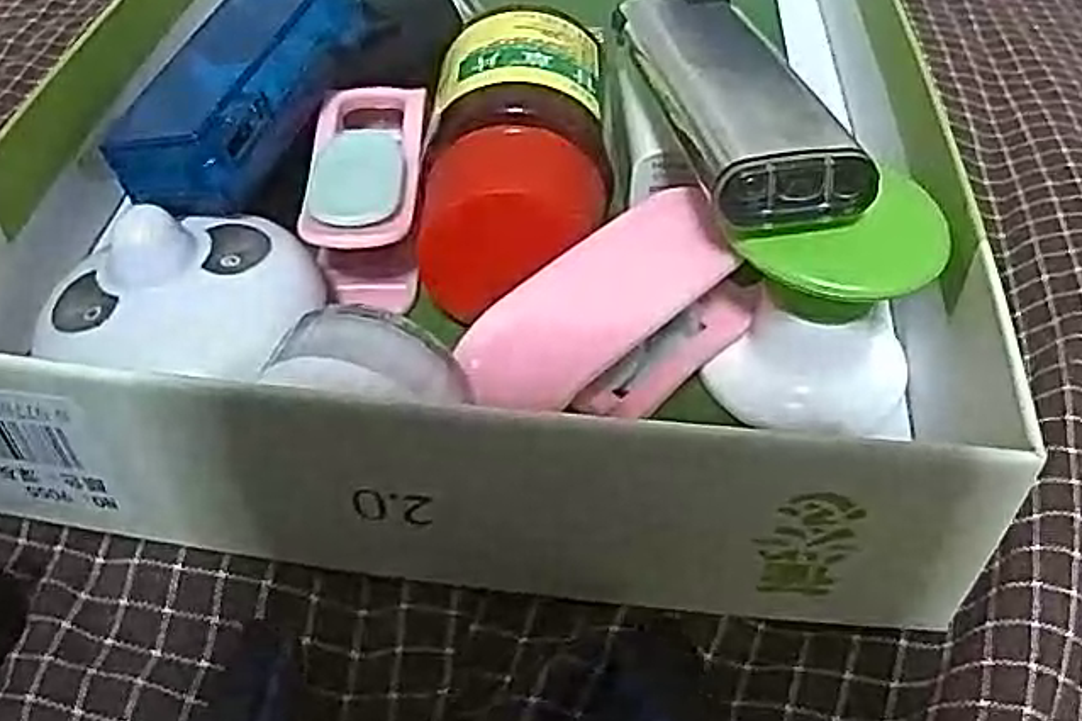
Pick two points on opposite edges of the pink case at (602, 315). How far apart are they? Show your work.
Actual span: about 2.3 cm
Opposite edges: (560, 256), (662, 398)
Span in the image = sqrt((662 - 560)^2 + (398 - 256)^2) = 175 px
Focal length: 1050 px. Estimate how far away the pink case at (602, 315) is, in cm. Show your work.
Distance from the camera = focal length * actual span / span in the image = 1050 * 2.3 / 175 = 13.8 cm
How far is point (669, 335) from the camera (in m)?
0.136
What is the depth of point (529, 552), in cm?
12.4
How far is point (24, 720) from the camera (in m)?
0.120
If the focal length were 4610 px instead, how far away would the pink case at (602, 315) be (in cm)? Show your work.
Distance from the camera = focal length * actual span / span in the image = 4610 * 2.3 / 175 = 60.6 cm
